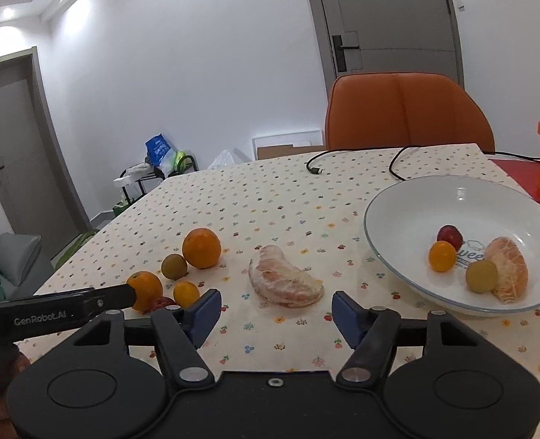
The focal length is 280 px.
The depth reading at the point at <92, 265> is 13 in.
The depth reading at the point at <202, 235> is 11 in.
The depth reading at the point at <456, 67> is 47 in.
